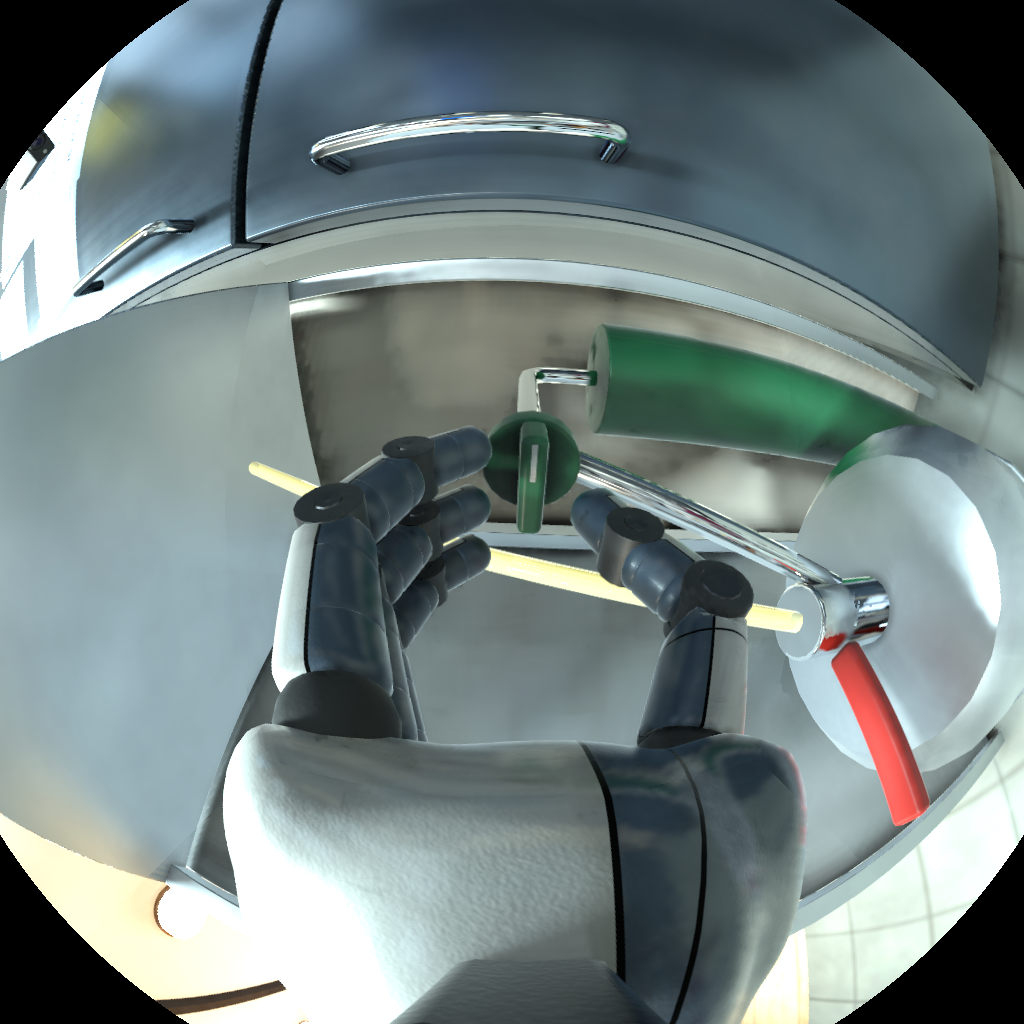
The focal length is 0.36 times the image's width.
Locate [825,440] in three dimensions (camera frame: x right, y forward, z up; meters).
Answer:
(0.310, 0.263, 0.071)

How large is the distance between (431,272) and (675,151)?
0.23 metres

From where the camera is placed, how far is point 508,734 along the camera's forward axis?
0.26 meters

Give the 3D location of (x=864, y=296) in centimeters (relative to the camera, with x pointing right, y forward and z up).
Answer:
(27.4, 15.0, 16.7)

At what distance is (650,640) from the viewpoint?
34.4 cm

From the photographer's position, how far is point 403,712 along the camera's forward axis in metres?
0.06

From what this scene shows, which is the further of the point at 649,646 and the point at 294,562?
the point at 649,646

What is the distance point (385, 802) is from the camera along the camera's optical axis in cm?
2.5

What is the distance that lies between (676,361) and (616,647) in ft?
0.89

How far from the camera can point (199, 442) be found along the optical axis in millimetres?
205

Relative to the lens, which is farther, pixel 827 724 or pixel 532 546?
pixel 532 546

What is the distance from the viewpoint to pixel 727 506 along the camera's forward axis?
46.0cm

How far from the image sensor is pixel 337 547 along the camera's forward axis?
0.06m

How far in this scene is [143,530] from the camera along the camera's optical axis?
153 millimetres

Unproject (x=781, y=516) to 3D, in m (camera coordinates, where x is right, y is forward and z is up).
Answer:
(0.424, 0.466, -0.007)

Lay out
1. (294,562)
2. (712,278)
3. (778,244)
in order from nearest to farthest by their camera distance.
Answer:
1. (294,562)
2. (778,244)
3. (712,278)

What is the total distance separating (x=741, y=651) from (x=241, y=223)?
0.35 m

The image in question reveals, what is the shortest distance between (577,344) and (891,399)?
0.54m

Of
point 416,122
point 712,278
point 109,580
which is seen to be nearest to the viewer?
point 416,122

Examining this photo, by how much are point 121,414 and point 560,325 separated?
388mm

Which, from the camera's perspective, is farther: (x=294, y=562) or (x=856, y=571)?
(x=856, y=571)

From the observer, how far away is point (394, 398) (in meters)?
0.39

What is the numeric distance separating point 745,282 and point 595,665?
46.9cm
